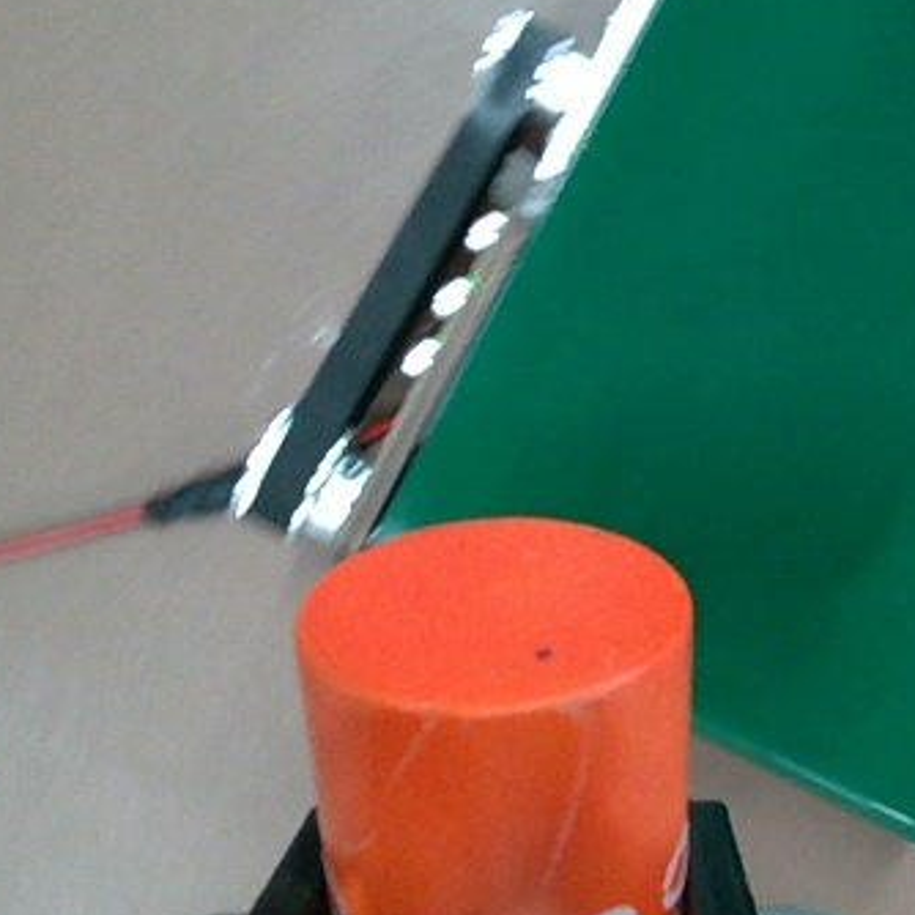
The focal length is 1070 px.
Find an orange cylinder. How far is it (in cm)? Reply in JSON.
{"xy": [497, 667], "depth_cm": 10.9}
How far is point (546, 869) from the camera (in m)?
0.110
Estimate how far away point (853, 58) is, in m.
0.204
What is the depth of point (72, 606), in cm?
28.1
